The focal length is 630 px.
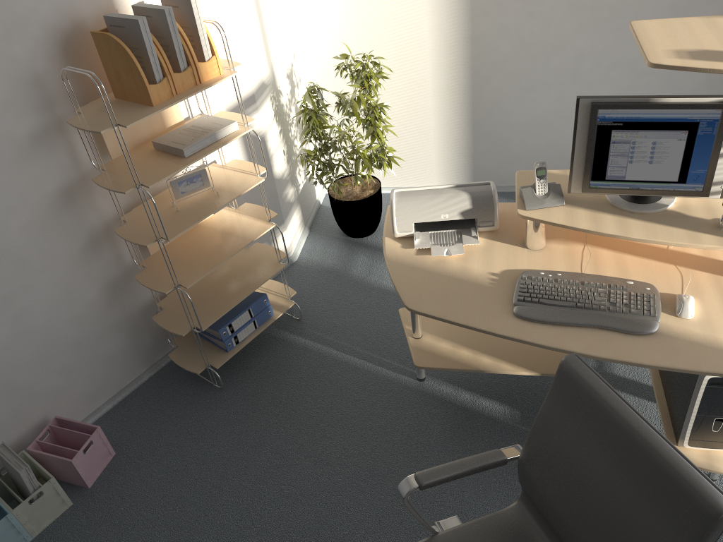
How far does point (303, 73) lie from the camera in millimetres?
3934

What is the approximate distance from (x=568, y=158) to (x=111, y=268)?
2.78 m

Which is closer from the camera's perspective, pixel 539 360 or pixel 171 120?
pixel 539 360

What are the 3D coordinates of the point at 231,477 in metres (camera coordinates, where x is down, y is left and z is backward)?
(0.87, 0.55, -2.64)

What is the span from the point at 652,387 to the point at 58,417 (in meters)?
2.62

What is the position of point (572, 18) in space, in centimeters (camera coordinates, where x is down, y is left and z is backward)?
(-139, -116, -345)

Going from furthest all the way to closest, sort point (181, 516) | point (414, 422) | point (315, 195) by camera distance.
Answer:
point (315, 195)
point (414, 422)
point (181, 516)

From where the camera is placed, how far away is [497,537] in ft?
5.82

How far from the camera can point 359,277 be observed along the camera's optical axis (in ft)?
11.9

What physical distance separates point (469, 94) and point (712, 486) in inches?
118

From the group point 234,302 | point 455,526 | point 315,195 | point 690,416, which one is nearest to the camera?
point 455,526

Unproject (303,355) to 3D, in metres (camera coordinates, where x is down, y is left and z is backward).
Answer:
(0.43, 0.29, -3.17)

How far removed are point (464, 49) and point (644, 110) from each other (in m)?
1.79

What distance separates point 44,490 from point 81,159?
1.34 meters

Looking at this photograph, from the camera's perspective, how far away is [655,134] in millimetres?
2118

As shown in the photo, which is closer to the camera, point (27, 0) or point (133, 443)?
point (27, 0)

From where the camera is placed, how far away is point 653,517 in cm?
134

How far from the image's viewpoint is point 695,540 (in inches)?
49.4

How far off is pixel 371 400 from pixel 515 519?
1139 mm

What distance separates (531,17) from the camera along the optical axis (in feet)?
11.4

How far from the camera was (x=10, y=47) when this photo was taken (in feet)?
7.33

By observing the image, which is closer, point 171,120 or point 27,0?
point 27,0

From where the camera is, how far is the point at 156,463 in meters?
2.75
